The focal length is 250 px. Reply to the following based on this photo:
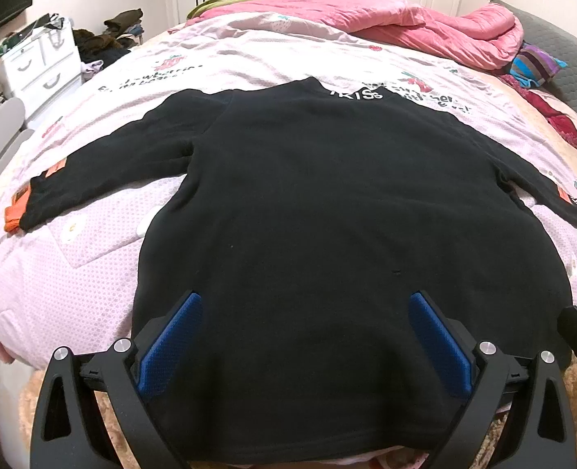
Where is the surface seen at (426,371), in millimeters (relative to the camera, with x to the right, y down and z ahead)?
(88, 91, 128)

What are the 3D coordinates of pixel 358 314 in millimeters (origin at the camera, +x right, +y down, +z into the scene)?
(45, 53, 153)

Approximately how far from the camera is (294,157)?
24.1 centimetres

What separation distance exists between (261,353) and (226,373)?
0.026 meters

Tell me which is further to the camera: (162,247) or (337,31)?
(337,31)

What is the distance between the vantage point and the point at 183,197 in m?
0.192

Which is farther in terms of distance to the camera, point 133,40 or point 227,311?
point 133,40

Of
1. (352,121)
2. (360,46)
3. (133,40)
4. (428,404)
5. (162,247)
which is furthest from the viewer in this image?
(133,40)

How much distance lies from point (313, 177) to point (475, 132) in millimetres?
335

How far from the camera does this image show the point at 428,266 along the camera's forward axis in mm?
175

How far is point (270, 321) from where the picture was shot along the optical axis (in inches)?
5.95

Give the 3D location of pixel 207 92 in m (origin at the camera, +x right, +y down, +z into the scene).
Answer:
(-0.132, -0.223, 0.340)

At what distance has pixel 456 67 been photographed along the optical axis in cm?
55.0

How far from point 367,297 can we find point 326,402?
0.075m

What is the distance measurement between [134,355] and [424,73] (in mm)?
732

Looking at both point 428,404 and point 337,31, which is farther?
point 337,31

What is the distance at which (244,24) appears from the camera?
1.673ft

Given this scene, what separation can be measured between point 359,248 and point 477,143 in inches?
11.96

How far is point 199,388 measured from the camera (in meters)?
0.127

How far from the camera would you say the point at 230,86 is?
0.351 m

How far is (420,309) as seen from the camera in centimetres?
9.6

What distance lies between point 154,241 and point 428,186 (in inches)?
10.18

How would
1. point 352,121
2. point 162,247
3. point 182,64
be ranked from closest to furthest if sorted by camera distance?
point 162,247 < point 352,121 < point 182,64
